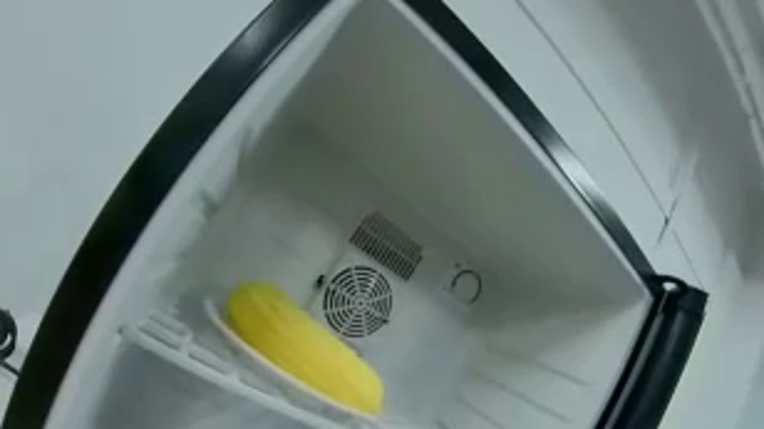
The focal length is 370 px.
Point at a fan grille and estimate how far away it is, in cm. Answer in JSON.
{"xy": [358, 298], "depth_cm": 40.4}
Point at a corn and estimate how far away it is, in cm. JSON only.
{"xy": [264, 316], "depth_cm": 27.6}
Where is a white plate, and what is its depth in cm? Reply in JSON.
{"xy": [264, 365], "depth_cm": 22.4}
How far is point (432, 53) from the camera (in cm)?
20.8
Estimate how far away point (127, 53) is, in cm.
39.4
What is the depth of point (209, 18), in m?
0.447
